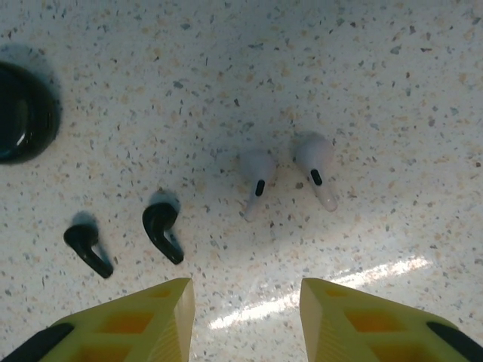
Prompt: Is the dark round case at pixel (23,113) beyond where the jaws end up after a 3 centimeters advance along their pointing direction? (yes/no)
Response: yes

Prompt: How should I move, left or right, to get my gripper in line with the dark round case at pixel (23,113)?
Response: left

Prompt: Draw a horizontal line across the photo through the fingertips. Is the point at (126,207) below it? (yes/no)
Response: no

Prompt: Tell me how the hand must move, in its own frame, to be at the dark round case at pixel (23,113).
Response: left 10.2 centimeters, up 4.2 centimeters and forward 6.5 centimeters

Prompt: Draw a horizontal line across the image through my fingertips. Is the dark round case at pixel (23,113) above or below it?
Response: above

